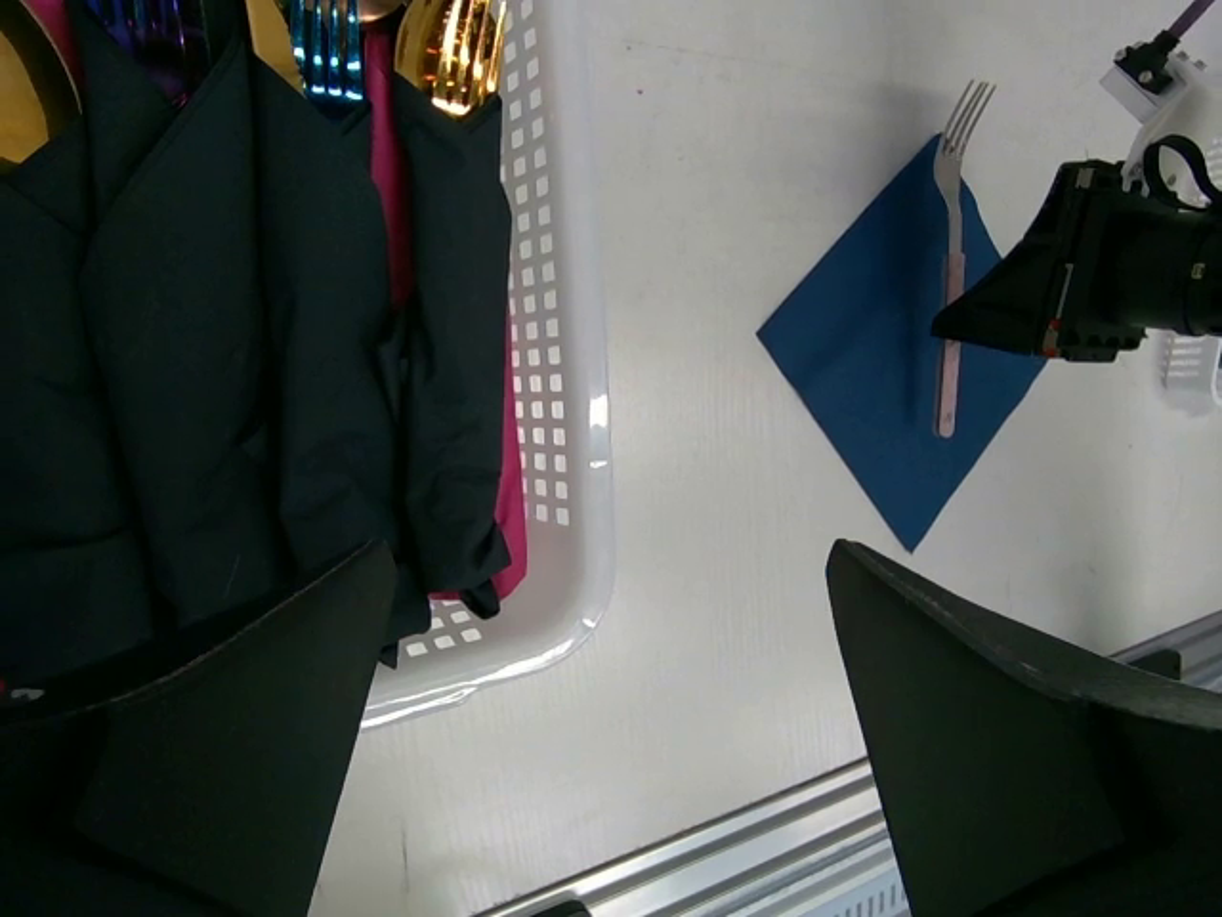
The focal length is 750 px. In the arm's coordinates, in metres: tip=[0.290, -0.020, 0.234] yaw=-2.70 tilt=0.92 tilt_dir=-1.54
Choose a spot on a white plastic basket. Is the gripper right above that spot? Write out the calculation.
White plastic basket: pixel (468, 654)
Spot straight below the gripper: (442, 496)
Gap right in the image ≈ 0.007 m
Gap up in the image ≈ -0.056 m
Image right, in the arm's axes = (cos(yaw), sin(yaw)) = (cos(-2.70), sin(-2.70)) = (-0.904, -0.427)
Image up, in the arm's axes = (-sin(yaw), cos(yaw)) = (0.427, -0.904)
Move = gap right × image right + gap up × image up = 0.007 × (-0.904, -0.427) + (-0.056) × (0.427, -0.904) = (-0.030, 0.048) m
New position = tip + move = (0.290, -0.020) + (-0.030, 0.048) = (0.260, 0.028) m
Distance to move = √((-0.030)² + 0.048²) = 0.057 m
Lined up (within 0.02 m)? 0.057 ≥ 0.02, so no
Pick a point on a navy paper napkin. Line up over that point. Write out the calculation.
Navy paper napkin: pixel (850, 342)
Spot straight below the gripper: (442, 496)
Gap right in the image ≈ 0.281 m
Gap up in the image ≈ 0.073 m
Image right, in the arm's axes = (cos(yaw), sin(yaw)) = (cos(-2.70), sin(-2.70)) = (-0.904, -0.427)
Image up, in the arm's axes = (-sin(yaw), cos(yaw)) = (0.427, -0.904)
Move = gap right × image right + gap up × image up = 0.281 × (-0.904, -0.427) + 0.073 × (0.427, -0.904) = (-0.223, -0.186) m
New position = tip + move = (0.290, -0.020) + (-0.223, -0.186) = (0.067, -0.206) m
Distance to move = √((-0.223)² + (-0.186)²) = 0.290 m
Lined up before the move (within 0.02 m)? 0.290 ≥ 0.02, so no
